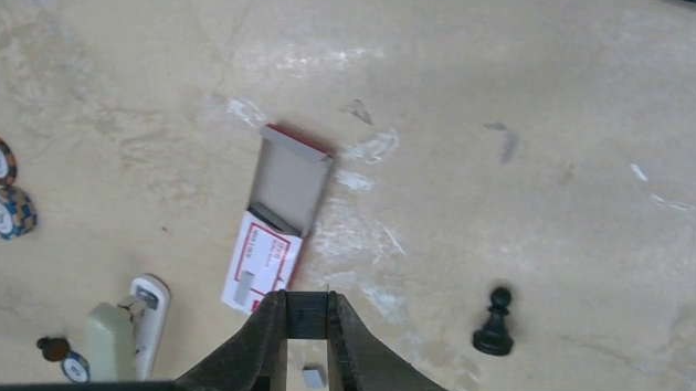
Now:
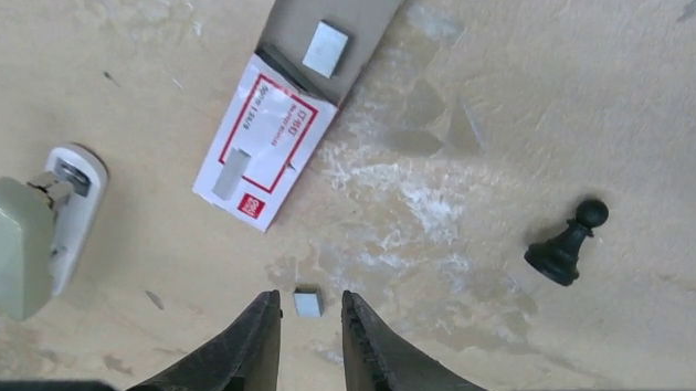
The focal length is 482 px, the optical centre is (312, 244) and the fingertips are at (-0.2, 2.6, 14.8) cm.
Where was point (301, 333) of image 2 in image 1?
out of view
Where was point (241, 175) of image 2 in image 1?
[250, 287]
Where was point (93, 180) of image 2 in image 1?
[159, 298]
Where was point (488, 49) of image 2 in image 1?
[390, 192]
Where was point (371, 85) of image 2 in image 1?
[324, 221]
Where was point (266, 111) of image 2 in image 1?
[259, 244]
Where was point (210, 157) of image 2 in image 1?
[229, 277]
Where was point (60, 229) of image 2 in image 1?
[140, 334]
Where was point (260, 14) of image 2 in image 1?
[248, 185]
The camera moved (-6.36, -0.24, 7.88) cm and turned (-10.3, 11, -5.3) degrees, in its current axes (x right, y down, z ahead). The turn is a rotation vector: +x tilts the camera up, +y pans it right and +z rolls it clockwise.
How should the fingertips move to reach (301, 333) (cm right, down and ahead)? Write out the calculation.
In image 1: out of view, so can't triangulate
Depth ≈ 25.8 cm
Right of the camera = (x - centre x) * depth / focal length = (301 - 312) * 25.8 / 482 = -0.6 cm
Down from the camera = (y - centre y) * depth / focal length = (333 - 244) * 25.8 / 482 = 4.8 cm
From the fingertips = (right, down, depth) - fingertips = (-0.6, 4.8, 25.8) - (-0.2, 2.6, 14.8) = (-0.4, 2.2, 11.0) cm
Is that point where the fingertips would close? no
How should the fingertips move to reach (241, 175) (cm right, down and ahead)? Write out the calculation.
In image 1: (250, 287)
Lens distortion: small
With the camera's turn undone = (250, 287) rotated by (10.3, -11, 5.3) degrees = (152, 189)
Shift in x = 152 - 241 = -89 px
Pixels from centre = 152 - 312 = -160 px
Depth = (focal length * move right - pixels from centre * move ahead) / shift = (482 * (-6.36) - (-160) * 7.88) / (-89) = (-3065.52 - (-1260.8)) / (-89) = -1804.72 / (-89) = 20.3 cm
Right of the camera = (x - centre x) * depth / focal length = (241 - 312) * 20.3 / 482 = -3.0 cm
Down from the camera = (y - centre y) * depth / focal length = (175 - 244) * 20.3 / 482 = -2.9 cm
From the fingertips = (right, down, depth) - fingertips = (-3.0, -2.9, 20.3) - (-0.2, 2.6, 14.8) = (-2.8, -5.5, 5.5) cm
Is that point where the fingertips would close? no
